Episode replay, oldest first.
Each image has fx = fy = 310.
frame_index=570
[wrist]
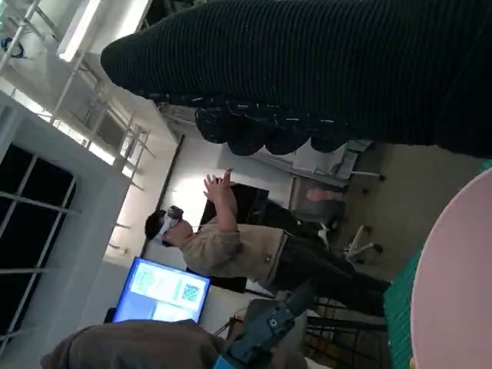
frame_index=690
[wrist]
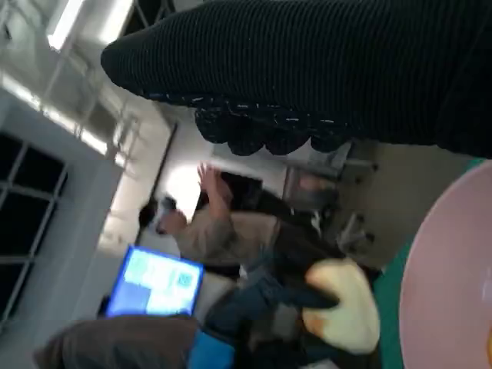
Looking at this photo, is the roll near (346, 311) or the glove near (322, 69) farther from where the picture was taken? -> the roll
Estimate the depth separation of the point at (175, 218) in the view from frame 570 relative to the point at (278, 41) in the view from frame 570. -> 138.7 cm
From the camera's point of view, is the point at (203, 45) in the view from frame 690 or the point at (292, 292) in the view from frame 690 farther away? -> the point at (292, 292) in the view from frame 690
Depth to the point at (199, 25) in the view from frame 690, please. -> 7.7 cm
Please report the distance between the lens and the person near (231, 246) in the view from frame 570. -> 129.5 cm
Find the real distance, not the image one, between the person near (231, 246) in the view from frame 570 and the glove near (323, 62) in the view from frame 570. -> 126.1 cm
